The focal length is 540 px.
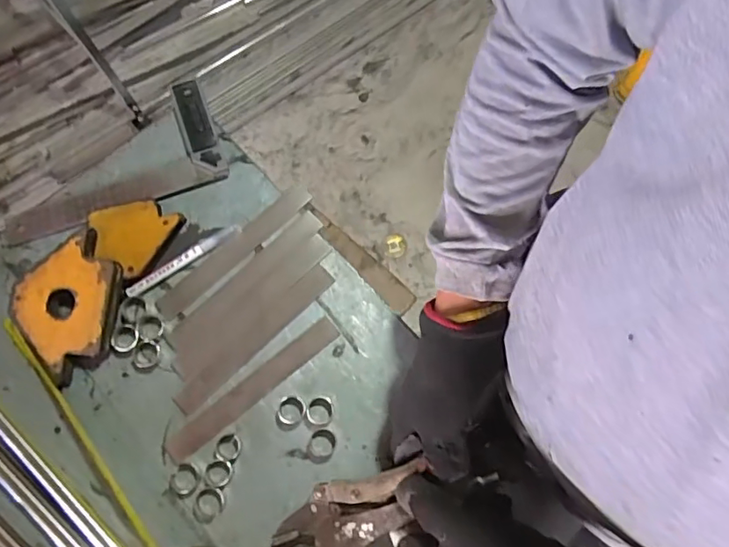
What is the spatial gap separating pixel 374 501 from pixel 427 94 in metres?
1.442

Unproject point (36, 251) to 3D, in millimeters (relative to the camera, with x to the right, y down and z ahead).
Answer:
(-340, -23, 566)

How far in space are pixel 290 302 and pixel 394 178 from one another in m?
1.088

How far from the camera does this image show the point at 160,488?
499mm

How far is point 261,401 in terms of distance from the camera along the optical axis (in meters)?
0.527

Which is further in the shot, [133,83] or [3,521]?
[133,83]

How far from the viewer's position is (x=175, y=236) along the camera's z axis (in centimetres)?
56.7

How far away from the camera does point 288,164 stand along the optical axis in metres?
1.553

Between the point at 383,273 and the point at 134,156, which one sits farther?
the point at 383,273

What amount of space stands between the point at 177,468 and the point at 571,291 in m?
0.383

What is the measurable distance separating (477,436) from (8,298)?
0.477m

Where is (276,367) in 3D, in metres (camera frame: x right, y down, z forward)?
(-0.086, 0.092, 0.536)

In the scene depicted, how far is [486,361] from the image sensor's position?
16.42 inches

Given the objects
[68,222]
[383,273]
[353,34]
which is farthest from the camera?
[353,34]

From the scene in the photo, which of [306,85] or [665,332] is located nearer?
[665,332]

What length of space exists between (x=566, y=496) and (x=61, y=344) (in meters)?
0.473

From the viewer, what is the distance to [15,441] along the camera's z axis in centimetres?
51.5

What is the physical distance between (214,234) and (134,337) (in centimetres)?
13.0

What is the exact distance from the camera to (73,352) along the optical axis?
51.5 cm

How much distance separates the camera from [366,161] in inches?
63.15

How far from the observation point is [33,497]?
0.501 m

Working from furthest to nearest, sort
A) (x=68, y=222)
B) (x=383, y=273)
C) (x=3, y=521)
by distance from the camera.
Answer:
(x=383, y=273), (x=68, y=222), (x=3, y=521)

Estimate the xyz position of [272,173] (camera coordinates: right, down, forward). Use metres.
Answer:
(-0.261, -0.282, 1.542)
